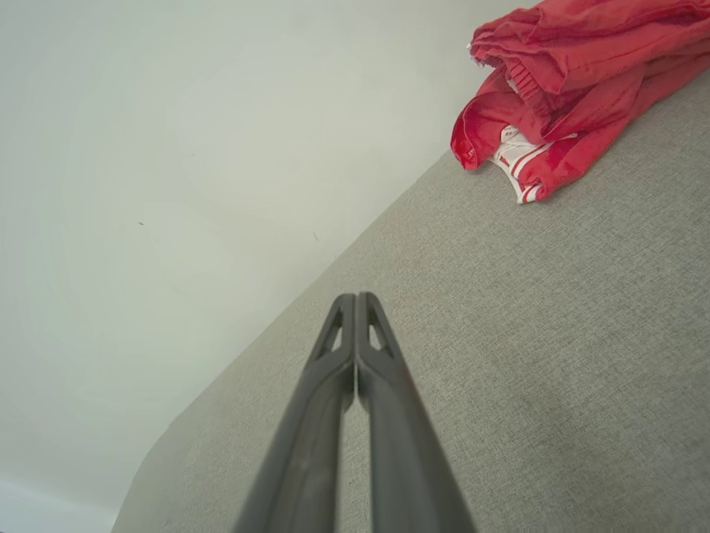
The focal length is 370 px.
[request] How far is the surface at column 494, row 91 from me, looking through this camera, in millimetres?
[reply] around 304 mm
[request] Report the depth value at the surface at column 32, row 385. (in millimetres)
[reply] around 835 mm
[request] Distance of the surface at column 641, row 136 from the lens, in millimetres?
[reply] around 233 mm
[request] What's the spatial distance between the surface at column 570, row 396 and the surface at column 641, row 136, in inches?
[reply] around 7.2 in
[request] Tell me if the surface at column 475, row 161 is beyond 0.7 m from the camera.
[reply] nope
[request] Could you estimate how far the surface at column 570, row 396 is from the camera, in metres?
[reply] around 0.175 m
